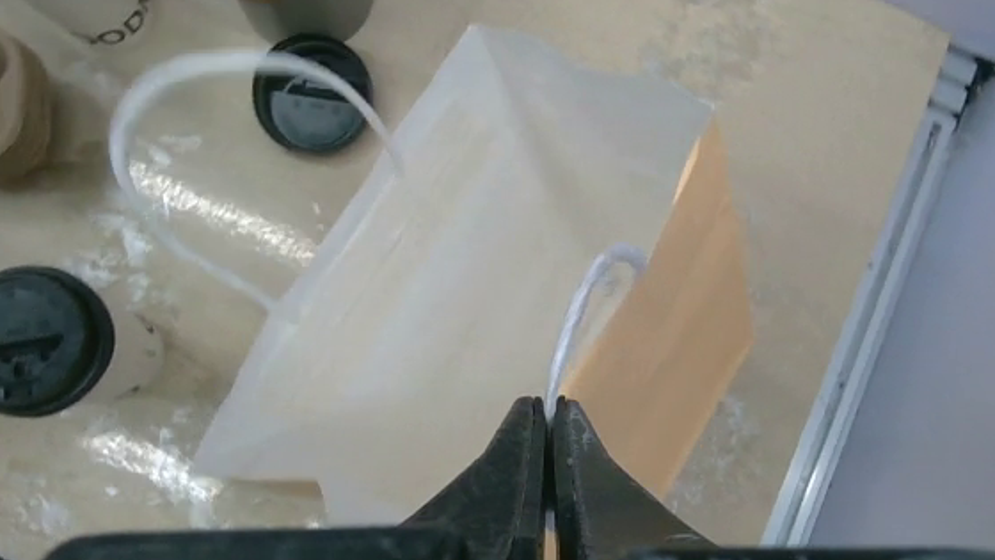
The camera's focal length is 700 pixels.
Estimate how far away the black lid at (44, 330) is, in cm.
41.1
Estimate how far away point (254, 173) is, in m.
0.544
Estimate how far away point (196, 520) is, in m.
0.509
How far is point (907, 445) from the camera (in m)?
0.516
